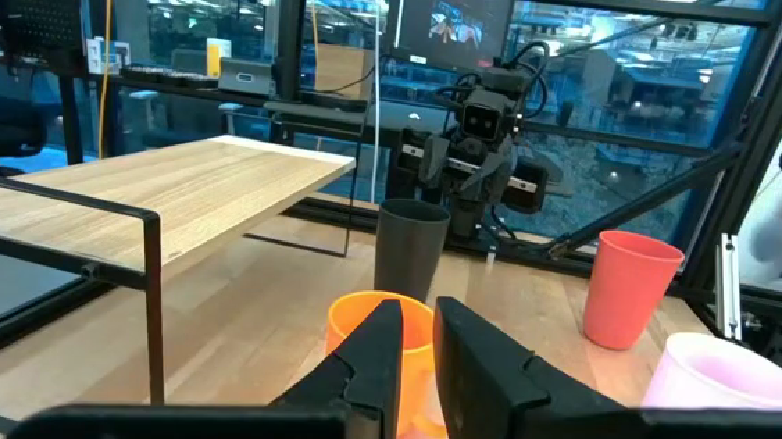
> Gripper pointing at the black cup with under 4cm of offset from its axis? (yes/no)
no
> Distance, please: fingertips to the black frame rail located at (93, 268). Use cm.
~22.3cm
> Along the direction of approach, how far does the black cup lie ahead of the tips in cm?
~33.9cm
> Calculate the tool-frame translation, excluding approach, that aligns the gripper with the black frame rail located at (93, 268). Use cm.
left: 17.1cm, down: 4.4cm
